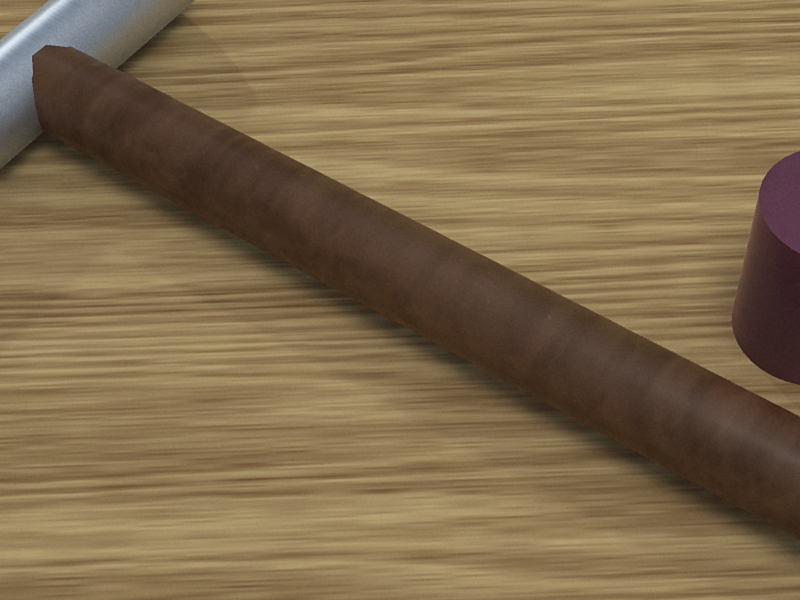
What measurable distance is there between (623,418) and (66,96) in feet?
0.572

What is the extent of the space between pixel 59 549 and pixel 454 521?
91 millimetres

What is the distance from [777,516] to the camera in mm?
358

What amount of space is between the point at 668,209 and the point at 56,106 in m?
0.167

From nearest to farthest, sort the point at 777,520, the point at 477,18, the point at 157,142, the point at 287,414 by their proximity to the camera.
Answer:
the point at 777,520
the point at 287,414
the point at 157,142
the point at 477,18

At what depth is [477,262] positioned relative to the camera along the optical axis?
1.284 feet

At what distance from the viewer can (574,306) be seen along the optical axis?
1.259ft

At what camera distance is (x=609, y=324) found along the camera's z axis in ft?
1.247

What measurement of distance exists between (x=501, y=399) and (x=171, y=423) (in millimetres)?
81

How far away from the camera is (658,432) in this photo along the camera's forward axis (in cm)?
36.6

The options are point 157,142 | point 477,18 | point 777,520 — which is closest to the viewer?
point 777,520

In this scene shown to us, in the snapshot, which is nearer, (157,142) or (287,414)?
(287,414)

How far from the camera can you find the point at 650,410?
14.43 inches

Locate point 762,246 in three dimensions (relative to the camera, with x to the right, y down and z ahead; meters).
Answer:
(0.084, -0.012, 0.375)

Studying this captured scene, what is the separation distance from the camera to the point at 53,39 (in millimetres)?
444

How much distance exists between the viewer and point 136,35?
462mm

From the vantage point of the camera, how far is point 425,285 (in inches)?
15.34

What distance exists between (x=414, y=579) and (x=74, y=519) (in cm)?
8.1

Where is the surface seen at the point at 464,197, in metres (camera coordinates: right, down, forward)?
(0.017, -0.028, 0.438)

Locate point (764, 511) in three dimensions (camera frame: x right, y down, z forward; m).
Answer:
(0.081, 0.047, 0.359)

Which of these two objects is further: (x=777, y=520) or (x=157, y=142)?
(x=157, y=142)

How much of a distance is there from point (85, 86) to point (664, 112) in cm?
16.1
